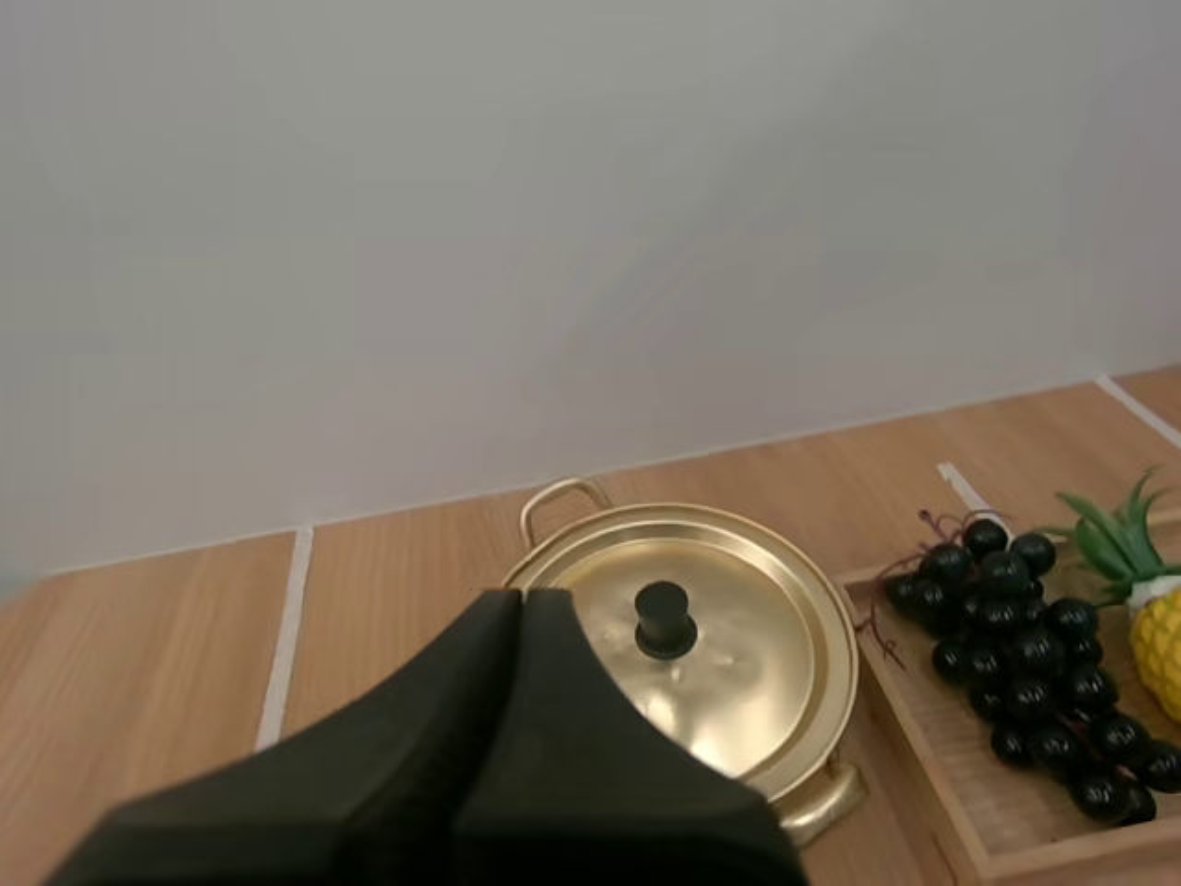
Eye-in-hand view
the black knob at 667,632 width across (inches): 0.9
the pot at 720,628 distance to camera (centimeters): 32.7
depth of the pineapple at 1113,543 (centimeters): 36.7
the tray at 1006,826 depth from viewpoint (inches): 12.3
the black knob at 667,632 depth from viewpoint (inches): 12.1
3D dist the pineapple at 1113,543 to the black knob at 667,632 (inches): 9.7
